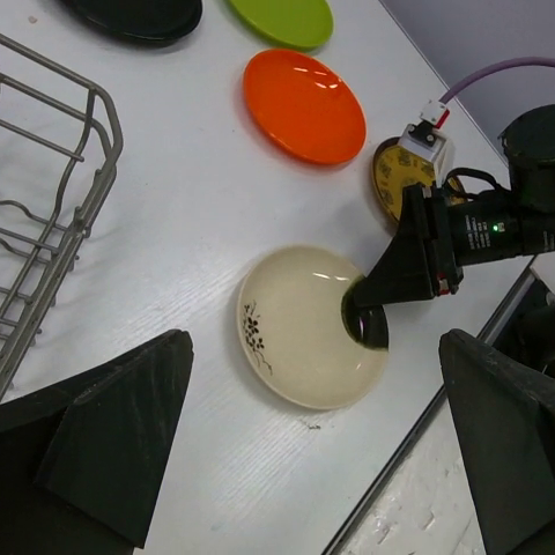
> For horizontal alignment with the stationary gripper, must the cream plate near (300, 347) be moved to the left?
No
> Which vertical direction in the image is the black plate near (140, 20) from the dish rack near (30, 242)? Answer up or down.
Up
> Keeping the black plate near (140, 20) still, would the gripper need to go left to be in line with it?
Yes
